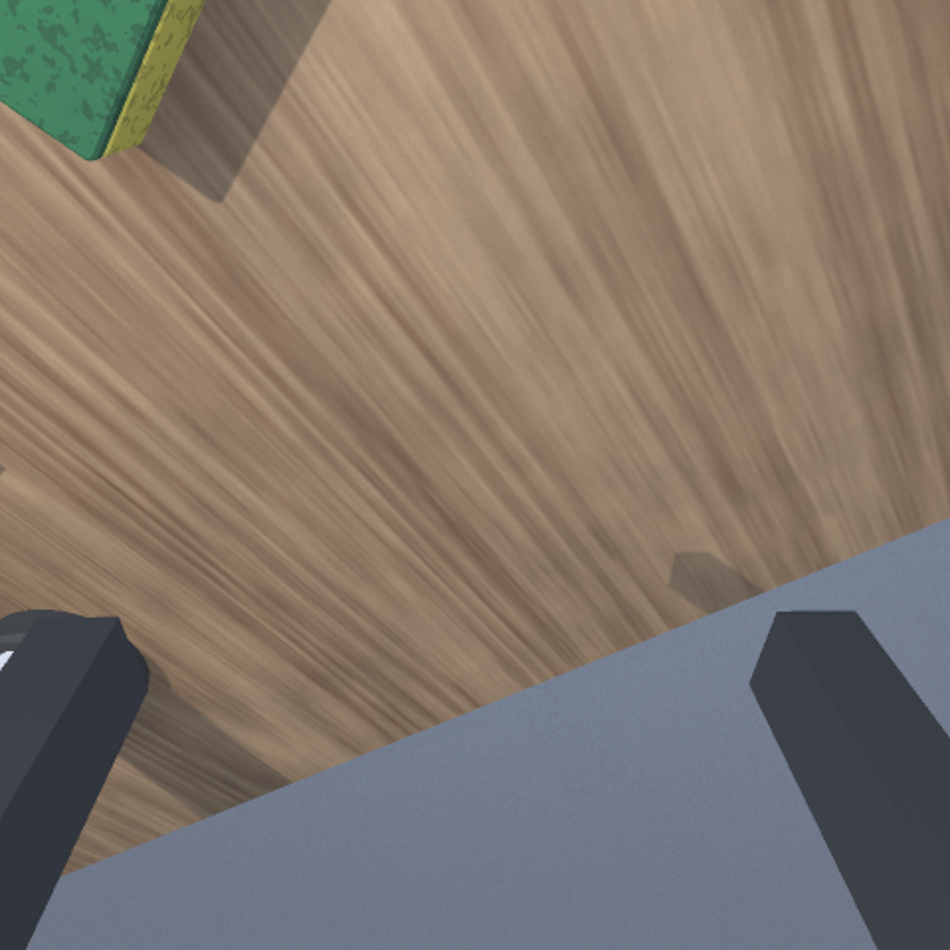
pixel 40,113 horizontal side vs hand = Left
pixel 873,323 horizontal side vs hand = Right
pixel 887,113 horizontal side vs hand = Right
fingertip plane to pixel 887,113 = 6.5 inches
